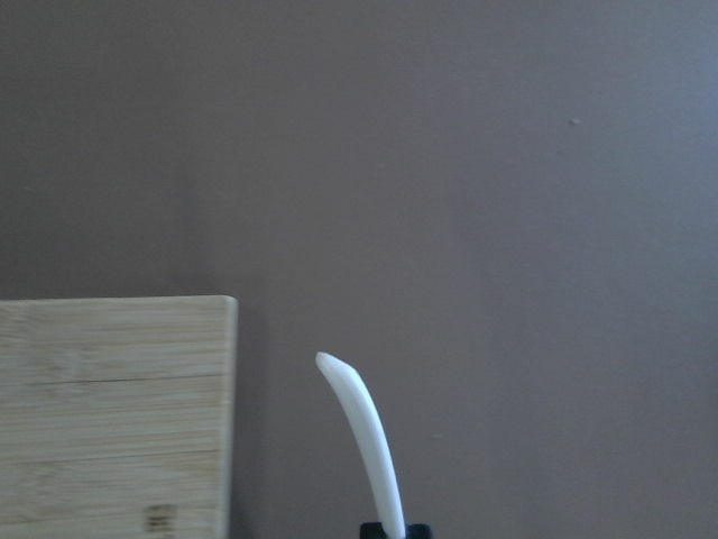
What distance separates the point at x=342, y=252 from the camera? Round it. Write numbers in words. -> Twenty-five centimetres
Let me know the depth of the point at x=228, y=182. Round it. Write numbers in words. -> Twenty-four centimetres
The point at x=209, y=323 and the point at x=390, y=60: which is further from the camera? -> The point at x=390, y=60
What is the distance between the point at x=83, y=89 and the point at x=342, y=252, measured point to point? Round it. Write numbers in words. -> Fourteen centimetres
